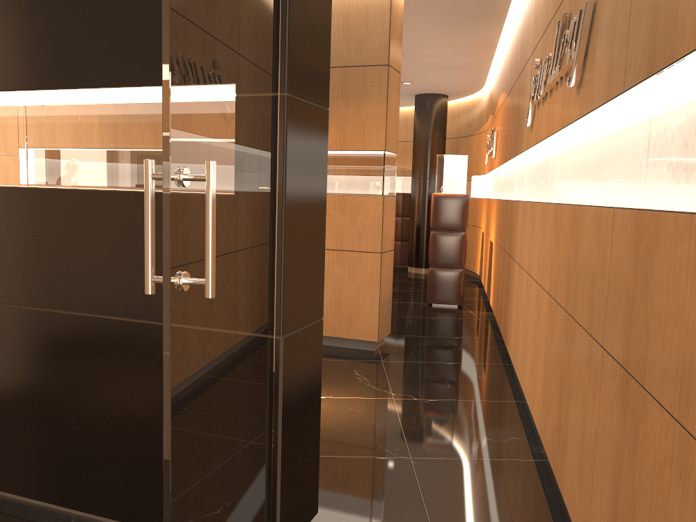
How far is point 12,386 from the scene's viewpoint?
2.75 m

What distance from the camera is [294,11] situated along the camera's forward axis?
7.15ft

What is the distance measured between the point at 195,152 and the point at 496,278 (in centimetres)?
604

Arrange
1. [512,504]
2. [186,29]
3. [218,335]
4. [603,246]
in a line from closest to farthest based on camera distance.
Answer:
[186,29]
[218,335]
[603,246]
[512,504]

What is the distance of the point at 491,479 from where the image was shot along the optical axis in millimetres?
3229

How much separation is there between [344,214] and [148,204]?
430cm

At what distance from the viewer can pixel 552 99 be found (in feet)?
12.2

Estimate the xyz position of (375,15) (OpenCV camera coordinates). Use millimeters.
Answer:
(242, -2158, 5437)

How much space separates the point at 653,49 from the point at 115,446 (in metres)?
2.47

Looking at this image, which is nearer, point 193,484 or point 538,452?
point 193,484

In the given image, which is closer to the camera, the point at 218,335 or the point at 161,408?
the point at 218,335

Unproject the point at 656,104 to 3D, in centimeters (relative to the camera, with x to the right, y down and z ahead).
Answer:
(91, -46, 182)

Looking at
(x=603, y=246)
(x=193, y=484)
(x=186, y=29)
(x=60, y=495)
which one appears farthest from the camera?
(x=60, y=495)

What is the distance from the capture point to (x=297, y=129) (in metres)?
2.27

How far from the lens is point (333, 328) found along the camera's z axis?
5855mm

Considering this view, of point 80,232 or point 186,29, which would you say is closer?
point 186,29

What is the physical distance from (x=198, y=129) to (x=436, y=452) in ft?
8.69

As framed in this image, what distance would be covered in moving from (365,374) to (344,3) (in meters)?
3.26

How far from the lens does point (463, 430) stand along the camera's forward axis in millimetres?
3898

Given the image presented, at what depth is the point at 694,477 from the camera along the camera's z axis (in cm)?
141

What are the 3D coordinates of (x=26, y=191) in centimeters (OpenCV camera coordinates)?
(-137, -29, 262)

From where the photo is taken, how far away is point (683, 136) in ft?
5.24

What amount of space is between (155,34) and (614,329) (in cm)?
198
